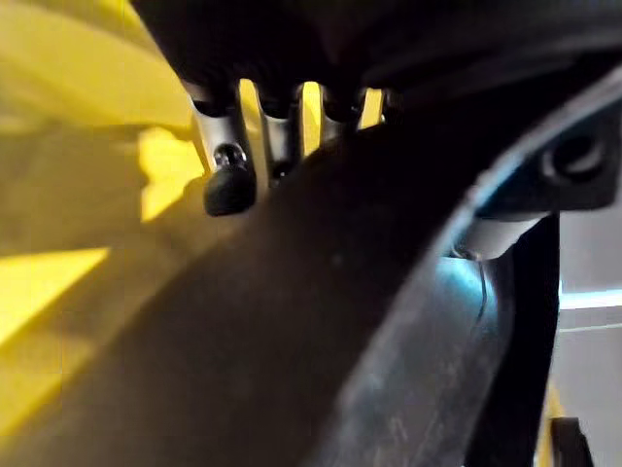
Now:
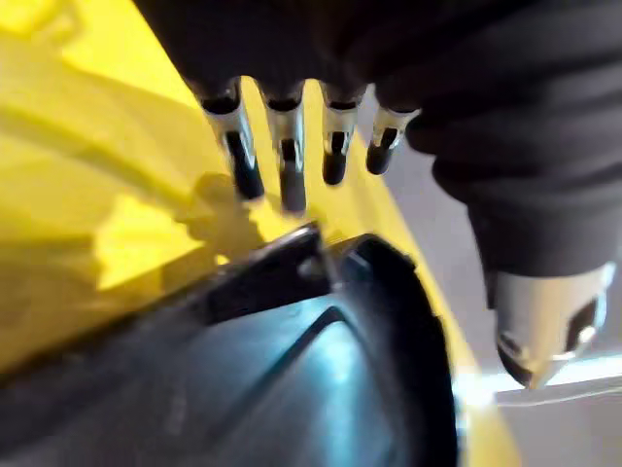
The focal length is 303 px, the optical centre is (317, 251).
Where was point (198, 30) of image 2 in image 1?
on the gripper
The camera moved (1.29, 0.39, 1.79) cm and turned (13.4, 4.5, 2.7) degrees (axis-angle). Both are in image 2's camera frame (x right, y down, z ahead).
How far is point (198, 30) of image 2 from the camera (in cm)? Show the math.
Match in image 1: it moves with the camera, so can't triangulate
Depth ≈ 6.7 cm
